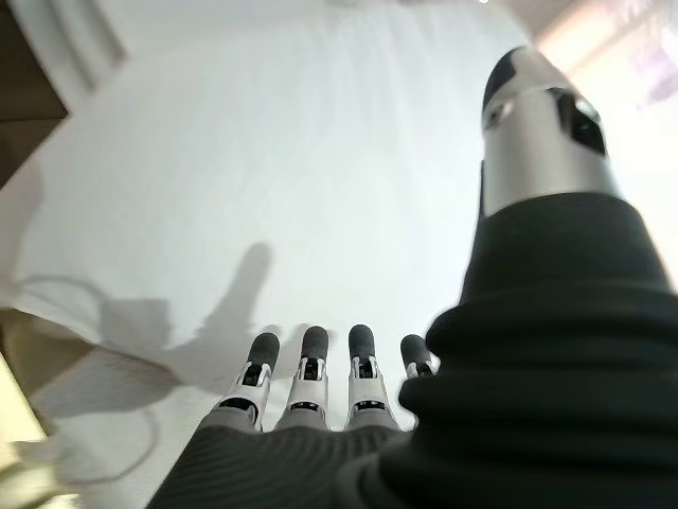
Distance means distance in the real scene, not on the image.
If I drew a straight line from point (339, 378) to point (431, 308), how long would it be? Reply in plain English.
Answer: Estimated: 10.8 centimeters.
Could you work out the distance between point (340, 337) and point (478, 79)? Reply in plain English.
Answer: About 50.3 centimeters.
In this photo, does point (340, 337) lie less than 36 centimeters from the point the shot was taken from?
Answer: Yes
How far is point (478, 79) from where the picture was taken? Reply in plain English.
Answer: It's roughly 52.5 centimeters from the lens.
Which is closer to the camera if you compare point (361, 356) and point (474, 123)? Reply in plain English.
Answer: Should be point (361, 356).
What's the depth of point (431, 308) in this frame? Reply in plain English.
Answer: It's about 28.5 centimeters away.
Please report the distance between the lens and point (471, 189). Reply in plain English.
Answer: It's 38.8 centimeters away.
